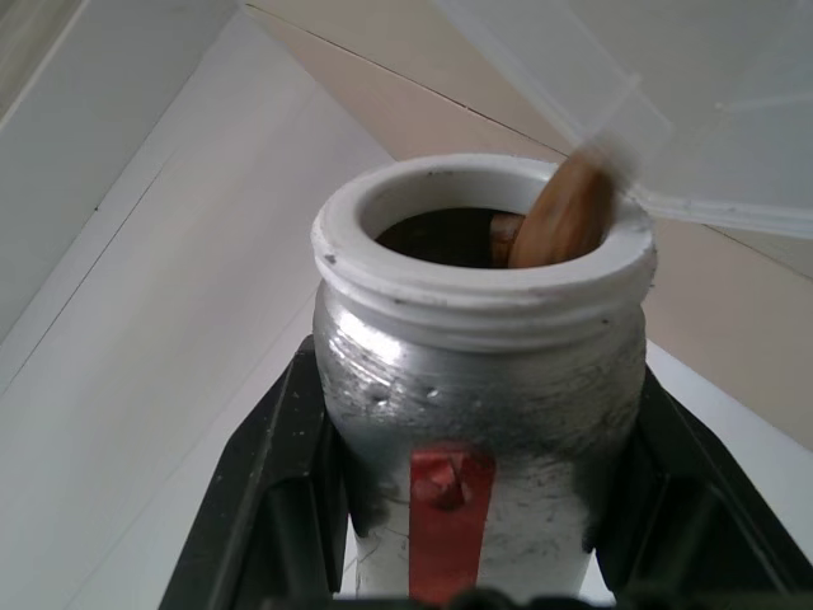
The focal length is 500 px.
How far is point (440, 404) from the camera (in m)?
0.06
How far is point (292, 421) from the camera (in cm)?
6.5
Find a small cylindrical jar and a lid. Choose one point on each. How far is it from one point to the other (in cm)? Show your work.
Small cylindrical jar: pixel (515, 365), depth ~ 5.4 cm
Lid: pixel (642, 85), depth ~ 15.3 cm
Difference in the image plane ~ 9.7 cm
Depth difference = 15.3 - 5.4 = 9.9 cm
Distance = sqrt(difference in the image plane**2 + depth difference**2) = sqrt(9.7**2 + 9.9**2) = 13.9 cm
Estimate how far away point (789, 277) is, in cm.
20.6
